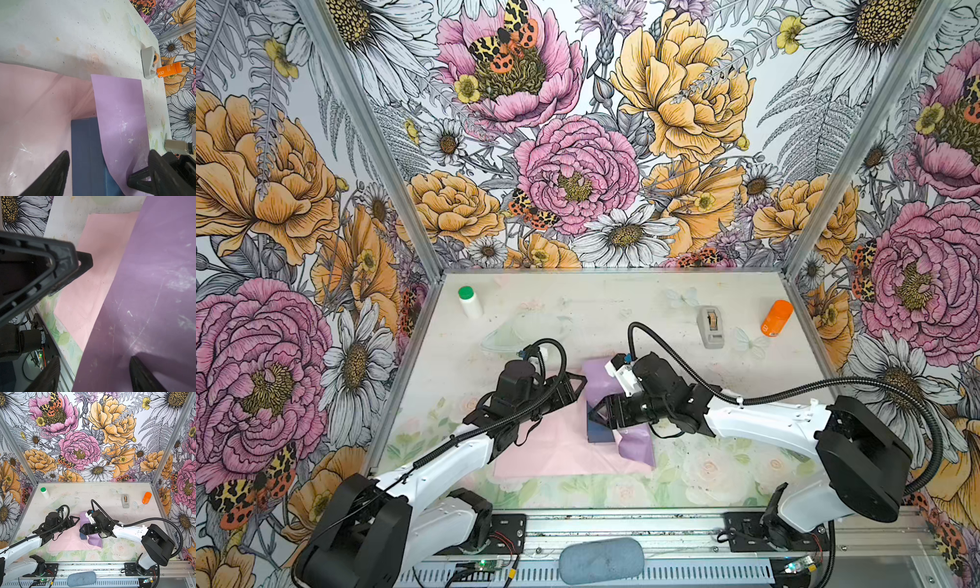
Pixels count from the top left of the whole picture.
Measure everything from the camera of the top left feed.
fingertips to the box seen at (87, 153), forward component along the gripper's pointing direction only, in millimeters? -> 47 millimeters
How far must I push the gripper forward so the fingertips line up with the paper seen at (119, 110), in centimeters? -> 7.7 centimeters
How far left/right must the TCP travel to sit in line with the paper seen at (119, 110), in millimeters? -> 17 millimeters to the right
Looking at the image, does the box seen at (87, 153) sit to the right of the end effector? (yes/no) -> No
